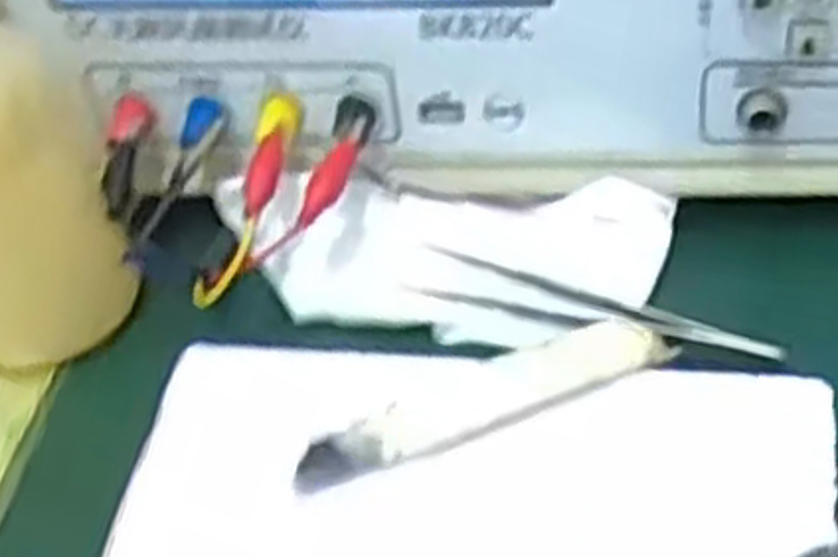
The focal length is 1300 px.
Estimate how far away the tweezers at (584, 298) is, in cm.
40.3
